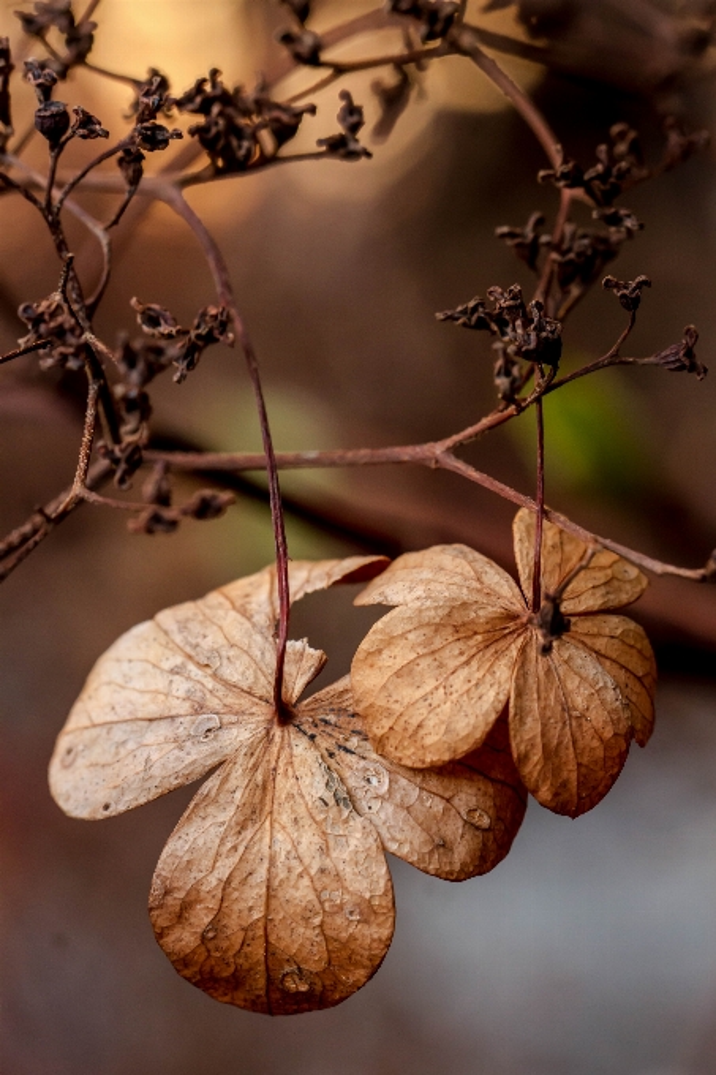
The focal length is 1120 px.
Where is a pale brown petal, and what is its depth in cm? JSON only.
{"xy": [185, 693], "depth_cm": 8.3}
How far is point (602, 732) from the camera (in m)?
0.08
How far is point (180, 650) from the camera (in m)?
0.09
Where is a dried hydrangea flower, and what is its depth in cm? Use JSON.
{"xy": [509, 664], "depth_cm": 7.5}
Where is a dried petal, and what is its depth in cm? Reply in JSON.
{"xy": [274, 882], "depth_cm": 7.6}
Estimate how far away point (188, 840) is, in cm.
7.9
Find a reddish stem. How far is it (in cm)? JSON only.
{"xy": [539, 514], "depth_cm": 7.6}
